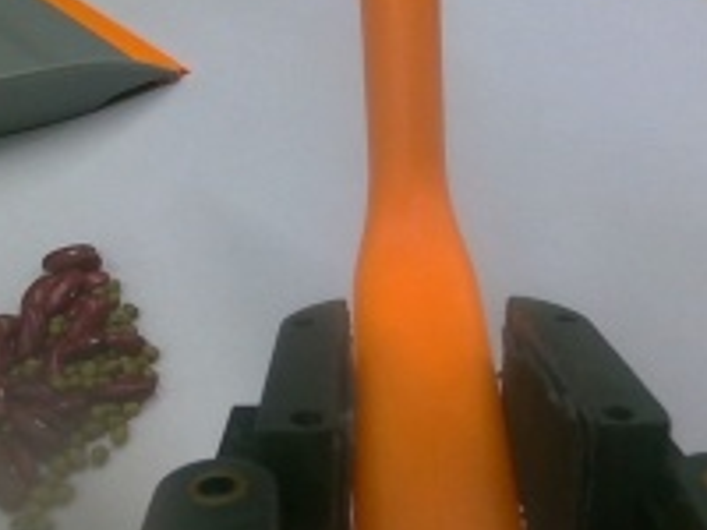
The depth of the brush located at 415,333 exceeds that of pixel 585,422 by 2 centimeters.
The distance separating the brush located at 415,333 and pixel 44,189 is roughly 20 centimeters.
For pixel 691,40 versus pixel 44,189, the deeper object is pixel 691,40.
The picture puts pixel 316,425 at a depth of 8 centimeters.
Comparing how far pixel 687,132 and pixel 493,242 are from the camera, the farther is pixel 687,132.
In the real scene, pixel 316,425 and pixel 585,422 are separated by 3 centimeters, point to point.
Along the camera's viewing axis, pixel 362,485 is 8 centimeters out.
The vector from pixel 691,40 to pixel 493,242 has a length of 15 centimeters.
